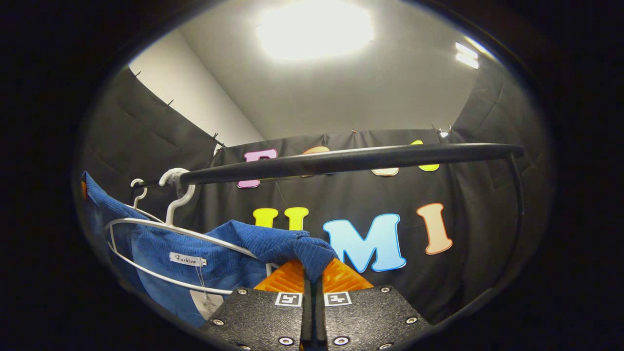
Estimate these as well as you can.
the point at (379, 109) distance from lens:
196.1 centimeters
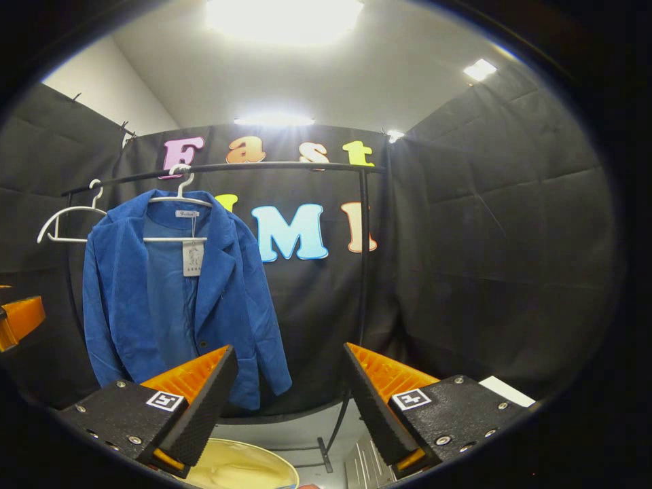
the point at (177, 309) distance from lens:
37.9 centimeters
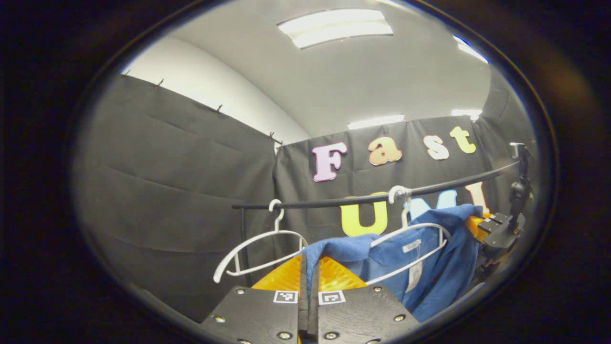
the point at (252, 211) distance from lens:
99.8 centimeters
